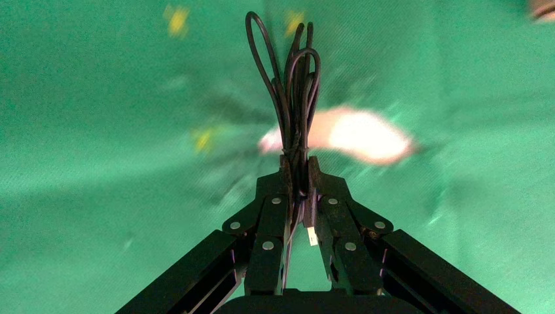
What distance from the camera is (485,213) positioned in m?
0.225

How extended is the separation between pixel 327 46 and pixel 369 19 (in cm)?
3.7

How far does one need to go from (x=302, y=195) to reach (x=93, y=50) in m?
0.149

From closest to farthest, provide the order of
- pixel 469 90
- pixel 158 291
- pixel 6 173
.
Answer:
pixel 158 291
pixel 6 173
pixel 469 90

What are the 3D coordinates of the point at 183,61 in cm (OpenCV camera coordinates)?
(-5.9, -6.1, 17.6)

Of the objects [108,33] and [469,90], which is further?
[469,90]

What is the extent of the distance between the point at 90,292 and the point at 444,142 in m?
0.261

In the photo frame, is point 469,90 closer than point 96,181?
No

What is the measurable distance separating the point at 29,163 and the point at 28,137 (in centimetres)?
1.5

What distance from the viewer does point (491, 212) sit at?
0.740ft

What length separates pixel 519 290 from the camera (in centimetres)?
23.4

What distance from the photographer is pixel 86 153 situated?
6.64 inches

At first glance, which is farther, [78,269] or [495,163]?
[495,163]

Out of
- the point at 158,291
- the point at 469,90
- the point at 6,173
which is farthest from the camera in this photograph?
the point at 469,90

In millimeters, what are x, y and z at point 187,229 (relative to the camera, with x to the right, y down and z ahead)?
(-59, 44, 182)

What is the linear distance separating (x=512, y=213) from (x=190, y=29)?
0.915 feet

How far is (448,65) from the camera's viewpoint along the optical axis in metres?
0.210

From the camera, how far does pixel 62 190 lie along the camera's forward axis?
0.168 metres

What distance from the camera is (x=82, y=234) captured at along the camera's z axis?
0.561ft

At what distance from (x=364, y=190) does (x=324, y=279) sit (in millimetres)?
69

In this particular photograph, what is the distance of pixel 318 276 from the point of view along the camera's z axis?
0.658ft

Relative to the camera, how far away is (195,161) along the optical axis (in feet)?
0.593

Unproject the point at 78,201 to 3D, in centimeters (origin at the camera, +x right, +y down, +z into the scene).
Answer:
(-12.1, 2.5, 17.0)
